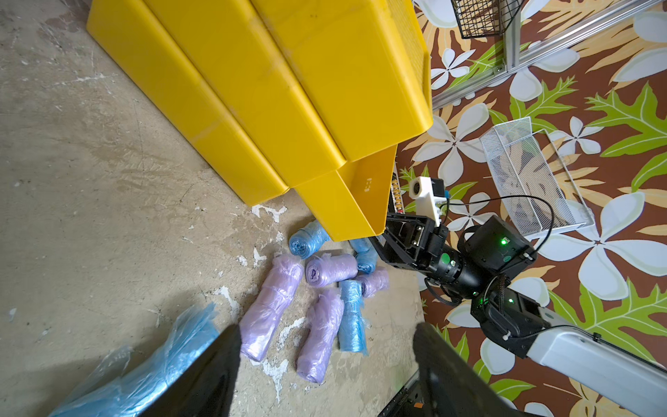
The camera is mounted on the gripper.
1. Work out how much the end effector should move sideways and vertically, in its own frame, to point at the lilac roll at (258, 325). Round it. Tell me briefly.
You'd move 7 centimeters to the left and 12 centimeters down.
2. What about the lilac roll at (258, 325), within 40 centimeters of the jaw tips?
yep
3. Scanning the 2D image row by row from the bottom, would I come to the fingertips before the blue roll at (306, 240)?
Yep.
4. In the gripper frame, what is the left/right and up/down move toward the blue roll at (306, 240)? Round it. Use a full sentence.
Move the gripper 3 centimeters to the left and 9 centimeters down.
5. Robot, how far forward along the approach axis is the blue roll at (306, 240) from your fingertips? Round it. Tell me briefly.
Close to 20 centimeters.
